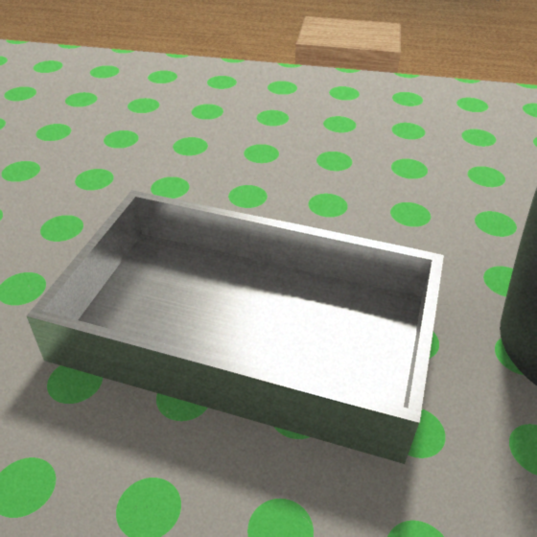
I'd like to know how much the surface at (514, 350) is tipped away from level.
83°.
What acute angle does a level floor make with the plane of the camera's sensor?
47°.
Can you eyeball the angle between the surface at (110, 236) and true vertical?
1°.
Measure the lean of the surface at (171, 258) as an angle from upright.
90°.
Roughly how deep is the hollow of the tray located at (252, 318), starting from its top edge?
2.7 cm.
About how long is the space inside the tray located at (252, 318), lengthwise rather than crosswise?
16.0 cm.
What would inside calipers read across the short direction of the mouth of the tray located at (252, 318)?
8.9 cm.
